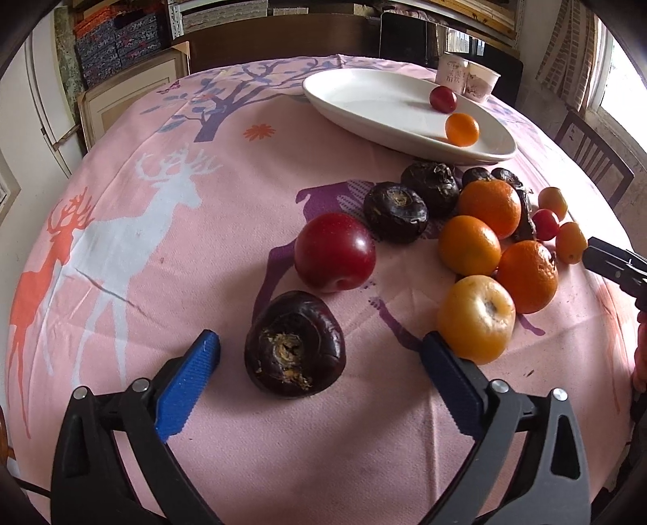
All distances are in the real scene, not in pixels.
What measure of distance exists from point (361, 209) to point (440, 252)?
6.1 cm

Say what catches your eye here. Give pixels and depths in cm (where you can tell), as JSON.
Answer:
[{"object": "dark red plum", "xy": [443, 99], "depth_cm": 25.0}, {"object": "dark water chestnut", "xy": [295, 344]}, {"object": "wooden chair", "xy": [594, 161]}, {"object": "white oval plate", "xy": [363, 101], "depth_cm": 26.0}]

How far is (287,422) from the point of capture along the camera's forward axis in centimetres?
9.2

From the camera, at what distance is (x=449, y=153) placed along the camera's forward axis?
159mm

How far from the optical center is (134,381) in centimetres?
6.3

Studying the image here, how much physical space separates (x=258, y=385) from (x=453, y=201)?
16.2 centimetres

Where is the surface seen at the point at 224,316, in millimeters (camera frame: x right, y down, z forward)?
(-49, 26, 119)

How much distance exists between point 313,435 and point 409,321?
0.240 feet

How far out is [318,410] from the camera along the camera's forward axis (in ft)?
0.31

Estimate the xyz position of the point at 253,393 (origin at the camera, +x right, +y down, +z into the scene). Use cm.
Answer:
(-3.0, 5.8, 9.9)

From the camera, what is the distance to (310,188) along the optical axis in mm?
173

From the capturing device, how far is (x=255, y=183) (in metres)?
0.18

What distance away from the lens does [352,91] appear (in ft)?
0.89

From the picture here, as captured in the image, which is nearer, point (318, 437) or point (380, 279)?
point (318, 437)

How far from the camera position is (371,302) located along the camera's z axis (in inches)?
4.97

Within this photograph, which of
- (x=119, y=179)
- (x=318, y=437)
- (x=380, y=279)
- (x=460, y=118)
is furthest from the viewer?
(x=460, y=118)

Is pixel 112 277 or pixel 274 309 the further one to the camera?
pixel 112 277

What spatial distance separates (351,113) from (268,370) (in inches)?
7.15
